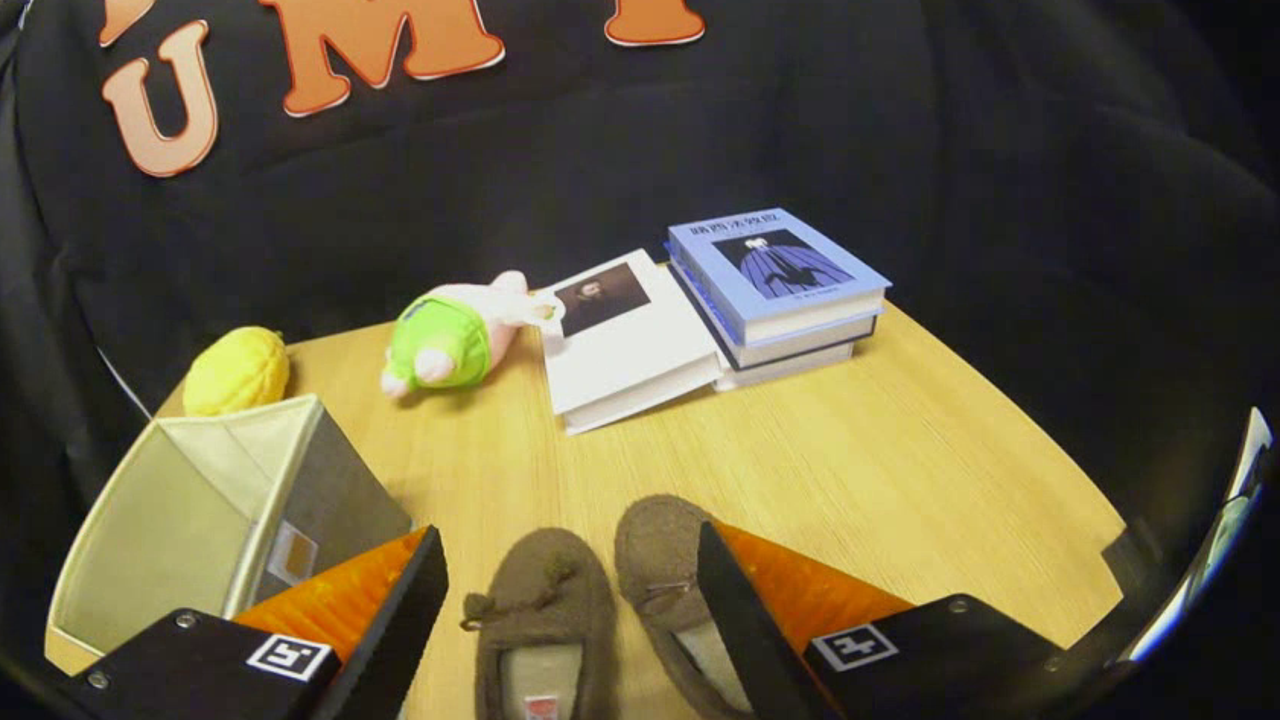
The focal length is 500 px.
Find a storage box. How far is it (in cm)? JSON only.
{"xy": [241, 503], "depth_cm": 33.6}
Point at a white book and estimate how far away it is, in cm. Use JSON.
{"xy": [633, 355], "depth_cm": 45.9}
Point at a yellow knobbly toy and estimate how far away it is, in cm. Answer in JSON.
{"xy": [241, 370], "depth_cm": 55.3}
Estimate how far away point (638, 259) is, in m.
0.641
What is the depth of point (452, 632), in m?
0.276
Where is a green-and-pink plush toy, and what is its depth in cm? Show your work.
Pixel: (457, 324)
Edges: (389, 349), (558, 313)
Size in the image = √((558 - 389)² + (349 - 313)²) = 173 px
Physical size ≈ 17.7 cm
Distance = focal length · physical size / size in the image = 500 · 17.7 / 173 = 51.2 cm
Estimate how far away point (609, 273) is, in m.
0.632
